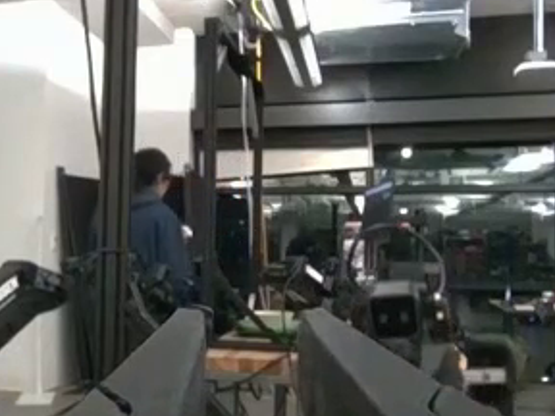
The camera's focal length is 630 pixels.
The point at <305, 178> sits 4.498 m from the camera.
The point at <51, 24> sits 4.126 m from the camera.
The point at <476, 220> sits 4.647 m from the camera.
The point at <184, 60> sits 4.287 m from the camera.
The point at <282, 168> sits 4.751 m from the camera.
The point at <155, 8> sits 4.071 m from the camera.
